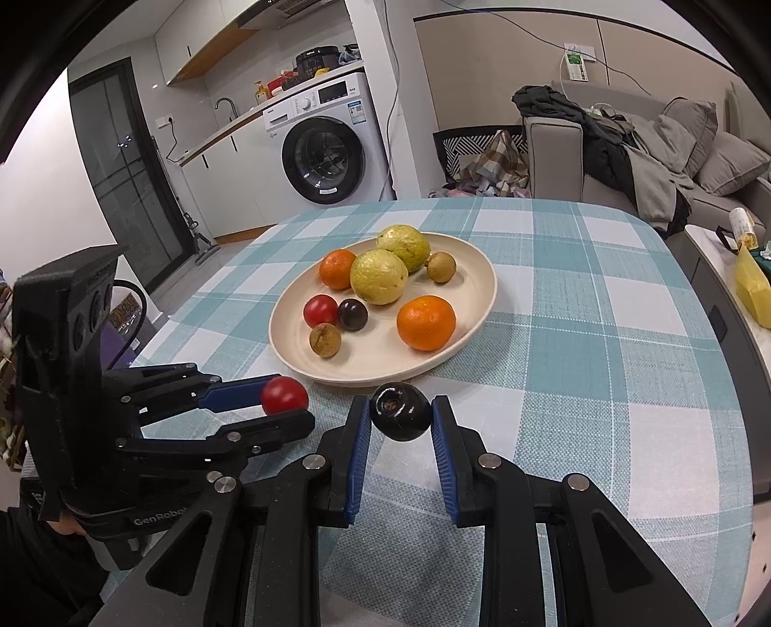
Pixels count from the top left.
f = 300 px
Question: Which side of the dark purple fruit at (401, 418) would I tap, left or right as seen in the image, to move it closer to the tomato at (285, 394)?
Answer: right

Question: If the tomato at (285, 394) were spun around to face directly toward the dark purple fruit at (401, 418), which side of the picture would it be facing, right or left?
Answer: right

